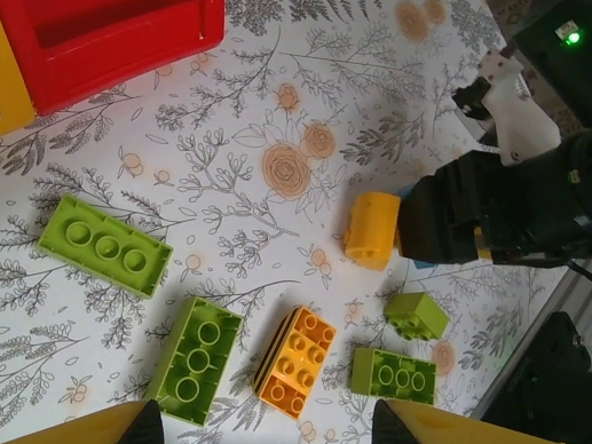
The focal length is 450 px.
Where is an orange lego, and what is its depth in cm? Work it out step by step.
Pixel: (294, 357)
Opposite edges: (272, 405), (314, 315)
Span in the image = √((314 − 272)² + (405 − 315)²) = 99 px
Actual span ≈ 6.1 cm
Depth = focal length × actual span / span in the image = 450 × 6.1 / 99 = 27.7 cm
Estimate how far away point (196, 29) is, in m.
0.251
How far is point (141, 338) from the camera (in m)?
0.250
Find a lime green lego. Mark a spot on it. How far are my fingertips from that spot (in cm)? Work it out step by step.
Where the fingertips would meet: at (267, 421), depth ≈ 9.4 cm
Lime green lego: at (80, 235), depth ≈ 23.3 cm
Forward = object depth − fingertip depth = 23.3 − 9.4 = 13.9 cm
Right of the fingertips ≈ -9.5 cm
Down from the fingertips ≈ -4.6 cm
Straight-line distance = √(forward² + right² + down²) = √(13.9² + (-9.5)² + (-4.6)²) = 17.5 cm
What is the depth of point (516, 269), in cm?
43.2
